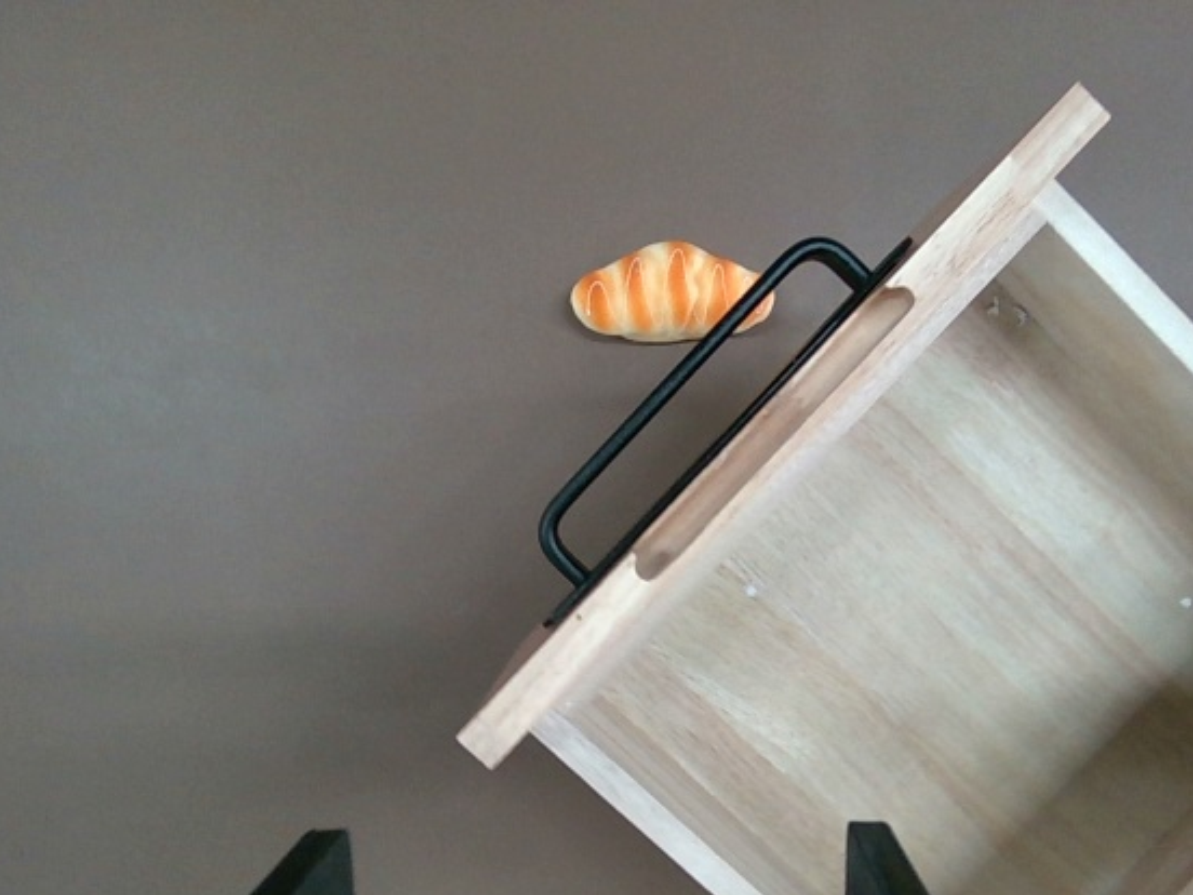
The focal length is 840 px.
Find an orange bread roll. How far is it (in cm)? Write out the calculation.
Pixel: (666, 290)
Endpoints: (664, 243), (664, 340)
Span in the image = 340 - 243 = 97 px
Real span: about 6.1 cm
Distance from the camera = focal length * real span / span in the image = 840 * 6.1 / 97 = 52.8 cm
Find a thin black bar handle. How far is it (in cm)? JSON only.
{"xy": [815, 249], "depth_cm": 34.8}
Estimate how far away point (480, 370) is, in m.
0.558
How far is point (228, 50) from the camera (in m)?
0.535
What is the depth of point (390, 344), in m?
0.556
